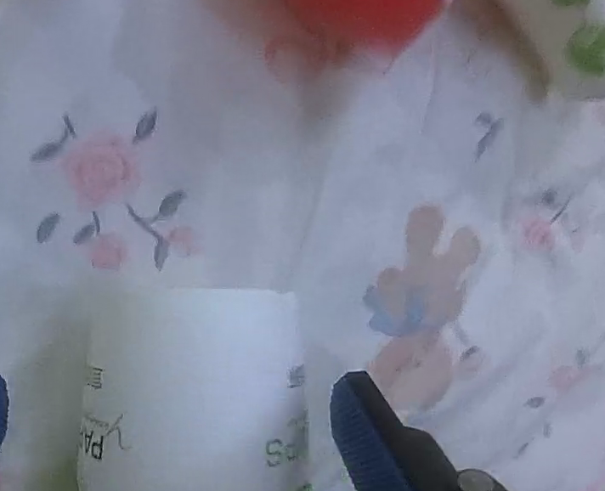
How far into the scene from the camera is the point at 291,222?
16.8 centimetres

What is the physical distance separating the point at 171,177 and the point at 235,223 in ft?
0.080

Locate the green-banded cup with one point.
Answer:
(195, 459)

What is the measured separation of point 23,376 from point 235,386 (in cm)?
8.3

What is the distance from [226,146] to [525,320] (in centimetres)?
15.0

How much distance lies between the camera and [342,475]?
6.91 inches

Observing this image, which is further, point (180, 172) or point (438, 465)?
point (180, 172)

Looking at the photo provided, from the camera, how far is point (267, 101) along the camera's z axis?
163 millimetres

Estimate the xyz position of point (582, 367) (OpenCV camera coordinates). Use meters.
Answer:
(0.145, 0.059, 0.233)

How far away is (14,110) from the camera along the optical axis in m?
0.129

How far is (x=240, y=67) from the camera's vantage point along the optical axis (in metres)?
0.159

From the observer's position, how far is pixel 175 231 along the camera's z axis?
15.3cm

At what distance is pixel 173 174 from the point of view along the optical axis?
0.152m

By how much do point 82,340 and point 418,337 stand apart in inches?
4.58

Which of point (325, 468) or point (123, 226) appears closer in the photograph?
point (123, 226)

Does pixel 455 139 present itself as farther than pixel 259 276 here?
Yes

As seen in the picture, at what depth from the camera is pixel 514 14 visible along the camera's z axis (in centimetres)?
18.9

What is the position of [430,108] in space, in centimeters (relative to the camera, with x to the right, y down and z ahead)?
(4.9, -5.0, 18.7)
